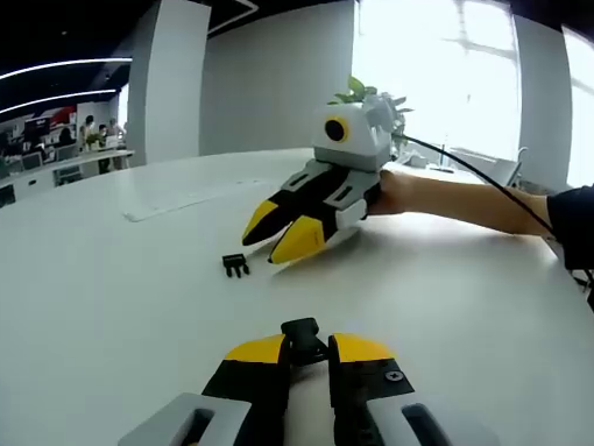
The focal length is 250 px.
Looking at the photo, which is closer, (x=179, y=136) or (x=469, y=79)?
(x=469, y=79)

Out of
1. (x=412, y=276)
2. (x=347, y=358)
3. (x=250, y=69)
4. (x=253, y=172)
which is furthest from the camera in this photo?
(x=250, y=69)

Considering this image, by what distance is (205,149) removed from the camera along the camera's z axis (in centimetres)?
350.7

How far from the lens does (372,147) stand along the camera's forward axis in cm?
22.6

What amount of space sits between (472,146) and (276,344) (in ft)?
7.90

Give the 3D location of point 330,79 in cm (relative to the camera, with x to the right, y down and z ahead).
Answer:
(33.8, -148.6, 224.6)

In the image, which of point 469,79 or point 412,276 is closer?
point 412,276

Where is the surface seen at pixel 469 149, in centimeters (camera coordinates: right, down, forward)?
(156.1, -66.5, 176.9)

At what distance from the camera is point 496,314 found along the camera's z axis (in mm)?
149

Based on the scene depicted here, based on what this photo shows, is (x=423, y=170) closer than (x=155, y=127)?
Yes

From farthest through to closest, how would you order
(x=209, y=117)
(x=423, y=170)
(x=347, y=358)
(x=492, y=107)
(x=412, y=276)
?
(x=209, y=117) → (x=492, y=107) → (x=423, y=170) → (x=412, y=276) → (x=347, y=358)

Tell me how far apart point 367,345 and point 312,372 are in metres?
0.04

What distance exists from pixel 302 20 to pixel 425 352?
315.7 centimetres

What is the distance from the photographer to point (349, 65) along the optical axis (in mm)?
2091

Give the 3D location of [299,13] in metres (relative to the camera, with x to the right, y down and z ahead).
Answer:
(0.018, -2.457, 2.128)

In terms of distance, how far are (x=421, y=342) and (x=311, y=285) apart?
99 millimetres

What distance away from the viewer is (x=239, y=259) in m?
0.22

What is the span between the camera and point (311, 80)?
235.1 centimetres

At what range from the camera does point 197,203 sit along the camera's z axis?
396mm

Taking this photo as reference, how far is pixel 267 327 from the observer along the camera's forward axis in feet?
0.50

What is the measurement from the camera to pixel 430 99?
1.83 m

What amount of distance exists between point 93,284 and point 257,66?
126.10 inches

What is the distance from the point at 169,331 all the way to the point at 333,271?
147mm
